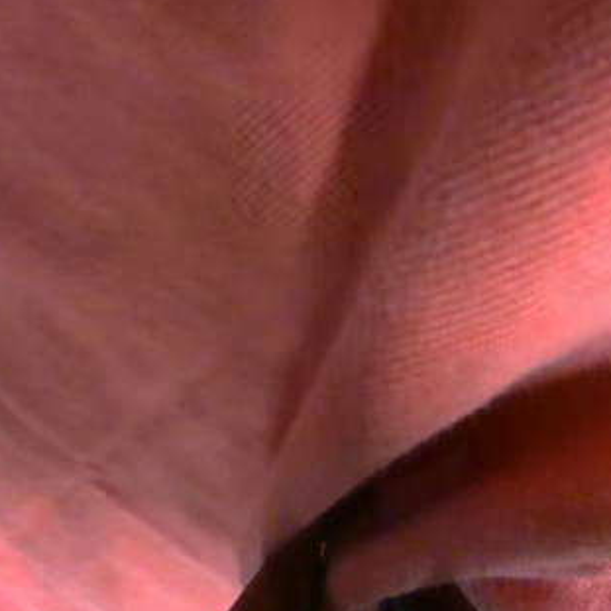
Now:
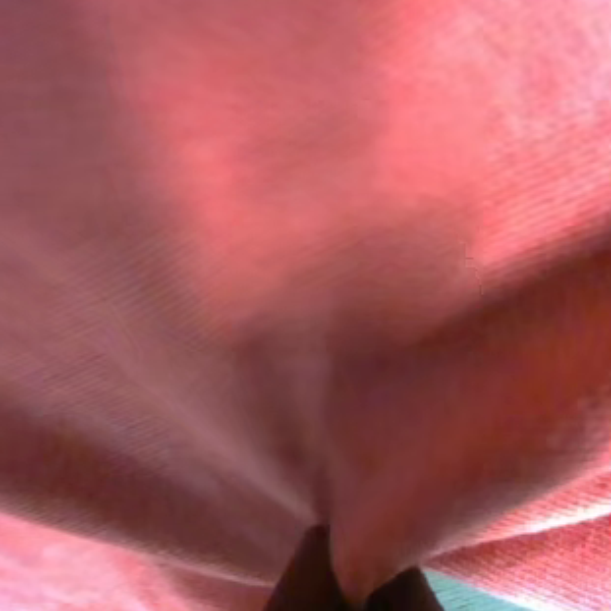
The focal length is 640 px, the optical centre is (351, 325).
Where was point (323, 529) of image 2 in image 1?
on the gripper
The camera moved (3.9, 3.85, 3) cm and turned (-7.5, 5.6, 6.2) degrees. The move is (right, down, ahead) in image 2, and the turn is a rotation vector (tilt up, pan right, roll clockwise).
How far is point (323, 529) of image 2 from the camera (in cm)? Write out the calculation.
Match in image 1: it moves with the camera, so can't triangulate
Estimated depth ≈ 9.0 cm
